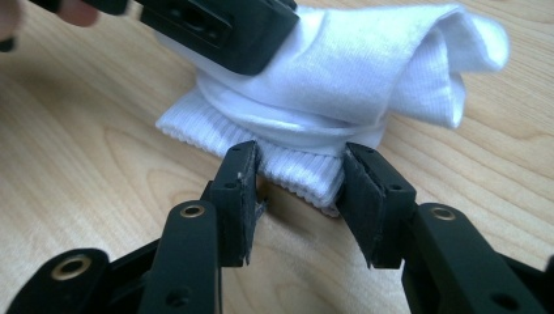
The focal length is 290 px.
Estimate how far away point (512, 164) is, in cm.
12.1
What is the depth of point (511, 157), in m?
0.123
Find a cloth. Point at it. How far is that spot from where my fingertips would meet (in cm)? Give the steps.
Where the fingertips would meet: at (299, 173), depth ~ 11.2 cm
Cloth: at (367, 62), depth ~ 6.9 cm
Forward = object depth - fingertip depth = 6.9 - 11.2 = -4.3 cm
Right of the fingertips ~ 1.3 cm
Down from the fingertips ~ -3.0 cm
Distance = sqrt(forward**2 + right**2 + down**2) = sqrt((-4.3)**2 + 1.3**2 + (-3.0)**2) = 5.4 cm
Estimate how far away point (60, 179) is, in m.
0.110
